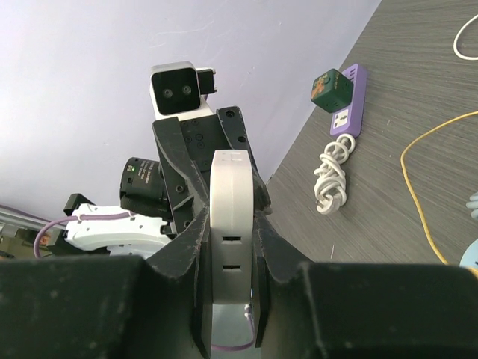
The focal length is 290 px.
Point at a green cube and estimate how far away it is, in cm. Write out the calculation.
Location: (332, 89)
Opposite edges: (315, 79), (349, 104)
Size in pixels = sqrt((349 - 315)^2 + (104 - 79)^2) = 42 px
True size: about 8.3 cm
Distance from the camera = focal length * true size / size in pixels = 290 * 8.3 / 42 = 57.3 cm
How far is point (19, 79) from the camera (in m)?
0.623
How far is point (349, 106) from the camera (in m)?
0.557
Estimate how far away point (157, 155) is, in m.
0.762
